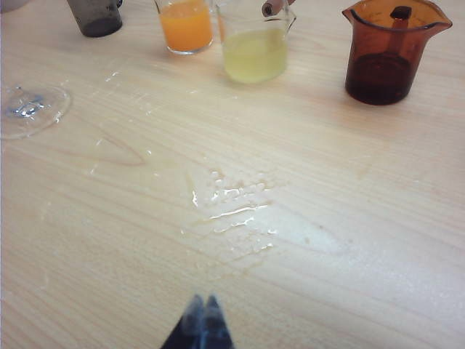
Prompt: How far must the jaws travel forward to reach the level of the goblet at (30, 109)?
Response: 0.220 meters

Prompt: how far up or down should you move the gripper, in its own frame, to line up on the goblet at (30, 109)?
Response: down: 0.026 meters

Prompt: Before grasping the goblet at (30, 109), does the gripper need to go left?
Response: yes

